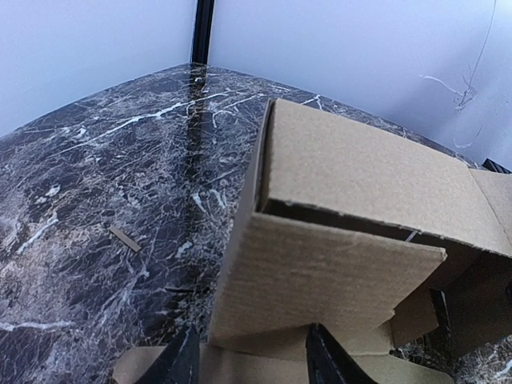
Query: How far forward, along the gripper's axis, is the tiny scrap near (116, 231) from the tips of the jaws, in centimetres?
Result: 8.6 centimetres in the pointing direction.
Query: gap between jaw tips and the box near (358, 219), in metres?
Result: It measures 0.062 metres.
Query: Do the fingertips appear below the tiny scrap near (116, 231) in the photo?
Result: Yes.
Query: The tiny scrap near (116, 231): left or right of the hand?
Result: left
